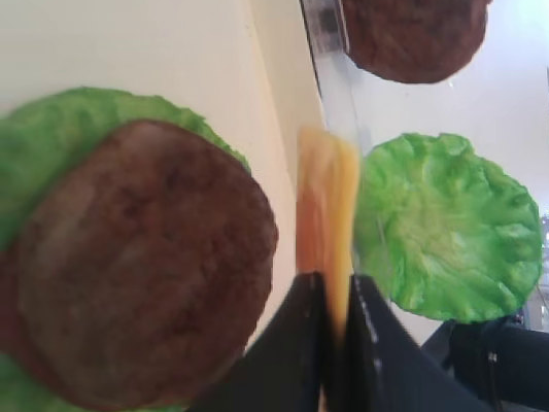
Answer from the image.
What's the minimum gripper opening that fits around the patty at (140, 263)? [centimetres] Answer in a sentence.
For the patty at (140, 263), the width is 8.3 cm.
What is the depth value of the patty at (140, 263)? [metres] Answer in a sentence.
The patty at (140, 263) is at a depth of 0.155 m.
